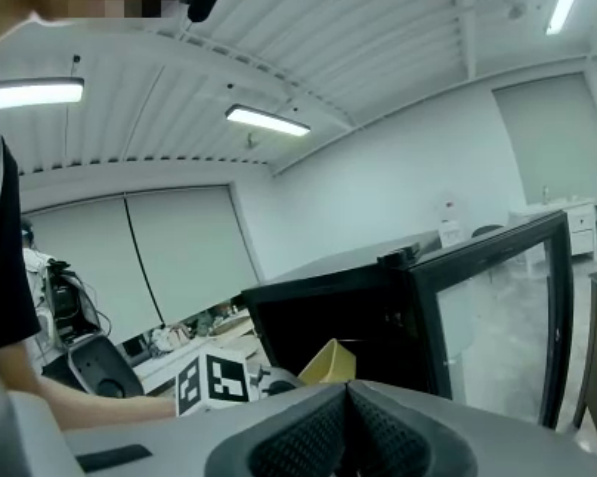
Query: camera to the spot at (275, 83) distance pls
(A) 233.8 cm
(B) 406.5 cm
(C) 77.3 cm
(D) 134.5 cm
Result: A
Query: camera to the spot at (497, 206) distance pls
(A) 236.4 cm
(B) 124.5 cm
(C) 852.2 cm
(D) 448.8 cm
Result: A
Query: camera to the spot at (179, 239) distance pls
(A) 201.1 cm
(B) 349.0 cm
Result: B
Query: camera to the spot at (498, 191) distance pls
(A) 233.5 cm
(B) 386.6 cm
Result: A
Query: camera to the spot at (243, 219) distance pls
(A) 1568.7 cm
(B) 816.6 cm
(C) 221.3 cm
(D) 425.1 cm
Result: D
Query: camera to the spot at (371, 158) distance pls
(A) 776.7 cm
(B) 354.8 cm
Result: B
